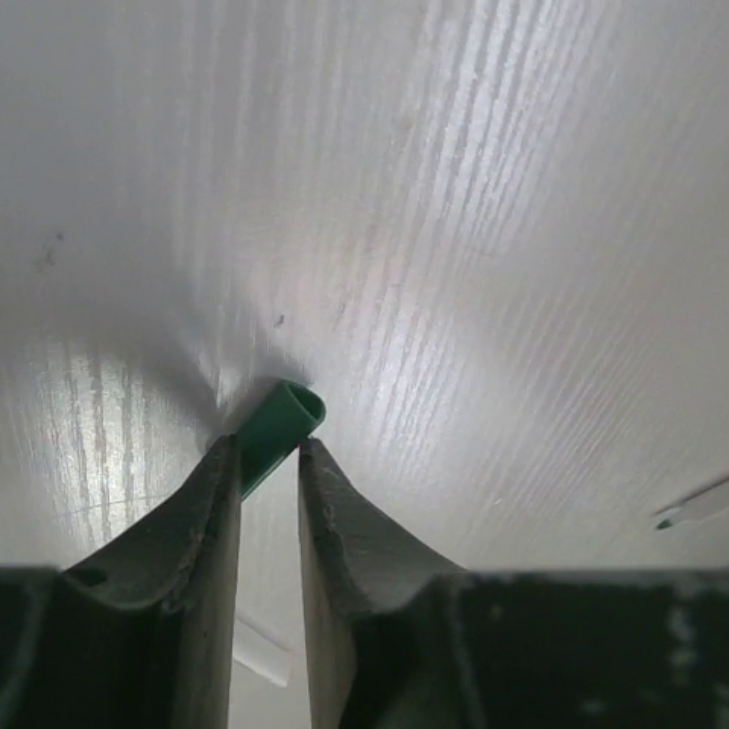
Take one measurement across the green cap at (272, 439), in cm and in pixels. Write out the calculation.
Actual size ~ 1.3 cm
Edge pixels: (249, 416), (287, 454)
Size in pixels = sqrt((287 - 249)**2 + (454 - 416)**2) = 54 px
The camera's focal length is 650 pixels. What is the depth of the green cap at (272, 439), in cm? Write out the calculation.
Distance = focal length * actual size / size in pixels = 650 * 1.3 / 54 = 15.6 cm
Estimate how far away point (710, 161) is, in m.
0.152
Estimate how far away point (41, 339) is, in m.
0.115
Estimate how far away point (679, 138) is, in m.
0.143
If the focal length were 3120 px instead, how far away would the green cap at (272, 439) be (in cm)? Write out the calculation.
Distance = focal length * actual size / size in pixels = 3120 * 1.3 / 54 = 75.1 cm
